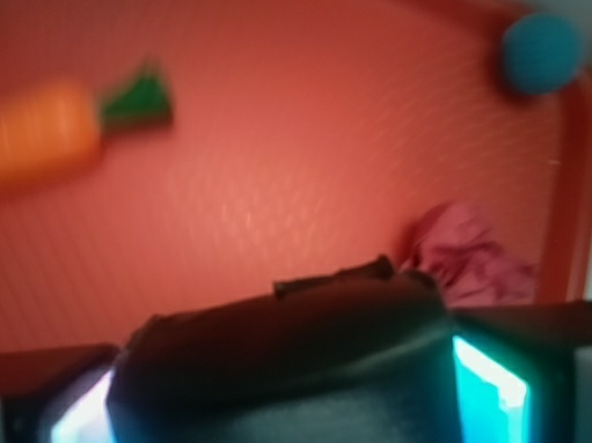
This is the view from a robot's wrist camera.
Query: What's the camera's distance to point column 124, row 140 in inches? Roughly is fine. Reply in plain English.
Result: Roughly 7 in from the viewpoint.
Query: Point column 591, row 75 is less than 3.8 in from camera, true?
Result: no
Query: what is distance between point column 583, row 179 and point column 271, row 54
In inches, please. Roughly is fine. Reply in plain English.
Result: roughly 7 in
Query: How far is point column 101, row 12 from me, looking through this camera in inches? Roughly is fine. Reply in plain English.
Result: I'd estimate 7 in.
Query: Distance of point column 271, row 54 from the lens in inches? Roughly is fine. Reply in plain English.
Result: The depth is 7 in.
Query: Point column 574, row 212 is how far from the camera in inches? Roughly is fine. Reply in plain English.
Result: About 8 in.
Query: Find the distance between point column 563, row 116 and the camera. In inches, please. Roughly is fine. Reply in plain English.
Result: 8 in, roughly.
